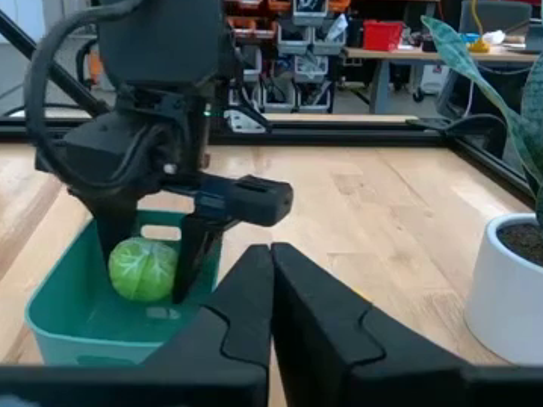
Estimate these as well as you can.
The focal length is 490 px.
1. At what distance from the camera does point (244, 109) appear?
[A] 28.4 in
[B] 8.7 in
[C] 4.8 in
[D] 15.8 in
A
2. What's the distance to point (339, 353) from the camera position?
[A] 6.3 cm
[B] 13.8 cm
A
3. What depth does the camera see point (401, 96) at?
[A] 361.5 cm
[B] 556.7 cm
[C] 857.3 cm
A
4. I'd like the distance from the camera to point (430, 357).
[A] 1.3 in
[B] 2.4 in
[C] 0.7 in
B
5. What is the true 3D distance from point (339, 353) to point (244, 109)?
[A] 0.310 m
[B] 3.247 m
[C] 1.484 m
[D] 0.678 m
D
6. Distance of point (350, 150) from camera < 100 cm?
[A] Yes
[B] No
A
